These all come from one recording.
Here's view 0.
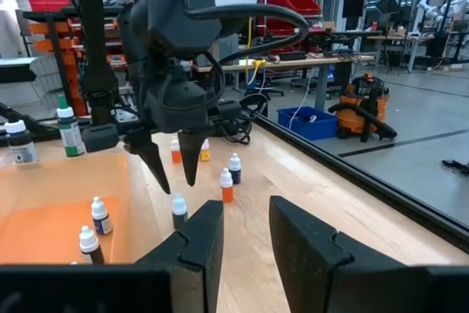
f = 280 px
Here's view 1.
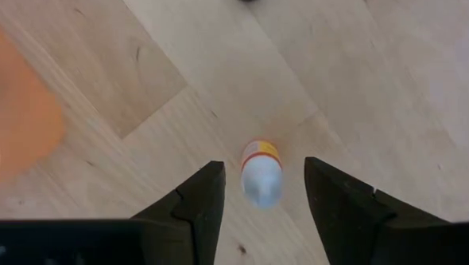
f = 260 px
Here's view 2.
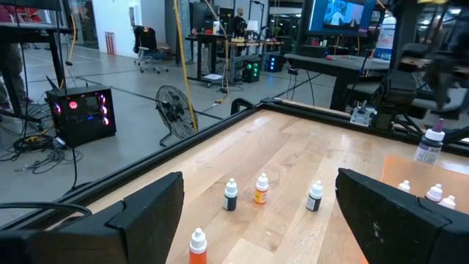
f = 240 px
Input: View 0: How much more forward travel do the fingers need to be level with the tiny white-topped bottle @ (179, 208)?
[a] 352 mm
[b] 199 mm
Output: b
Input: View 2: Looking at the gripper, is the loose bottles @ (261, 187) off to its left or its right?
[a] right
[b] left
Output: a
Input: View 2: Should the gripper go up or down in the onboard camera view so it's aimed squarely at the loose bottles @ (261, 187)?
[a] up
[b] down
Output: b
